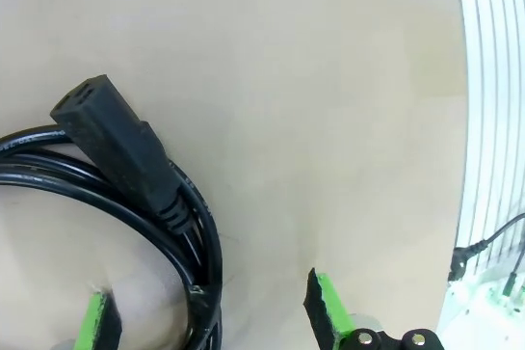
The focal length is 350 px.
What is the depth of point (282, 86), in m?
0.125
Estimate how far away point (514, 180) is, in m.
0.359
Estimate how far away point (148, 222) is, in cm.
11.8
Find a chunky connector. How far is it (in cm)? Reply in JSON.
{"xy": [117, 146], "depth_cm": 9.4}
